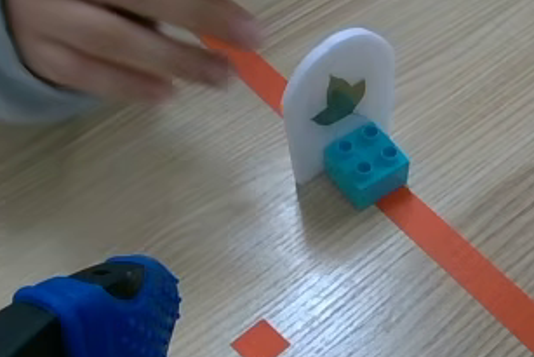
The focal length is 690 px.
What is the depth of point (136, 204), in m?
0.37
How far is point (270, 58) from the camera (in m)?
0.42
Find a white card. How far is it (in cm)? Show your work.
Location: (341, 87)
Opposite edges: (286, 129), (394, 62)
Size in pixels = sqrt((394 - 286)^2 + (129 - 62)^2) = 127 px
Actual size ≈ 6.4 cm
Distance = focal length * actual size / size in pixels = 690 * 6.4 / 127 = 34.8 cm
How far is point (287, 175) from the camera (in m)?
0.37
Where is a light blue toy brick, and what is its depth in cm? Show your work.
Location: (364, 164)
Opposite edges: (349, 134), (385, 195)
Size in pixels = sqrt((385 - 349)^2 + (195 - 134)^2) = 71 px
Actual size ≈ 3.7 cm
Distance = focal length * actual size / size in pixels = 690 * 3.7 / 71 = 36.0 cm
